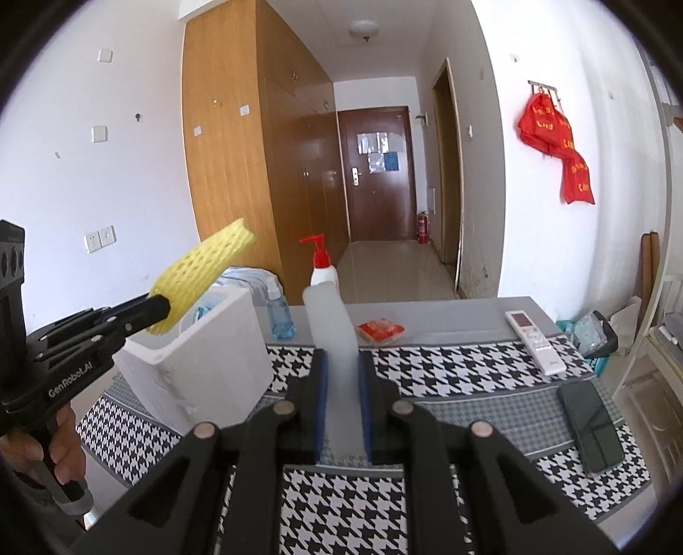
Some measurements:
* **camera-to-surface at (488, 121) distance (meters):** 1.05
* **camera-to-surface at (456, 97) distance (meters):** 1.44
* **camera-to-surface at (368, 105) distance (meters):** 3.07
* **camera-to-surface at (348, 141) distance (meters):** 3.36
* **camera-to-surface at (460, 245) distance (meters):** 1.99
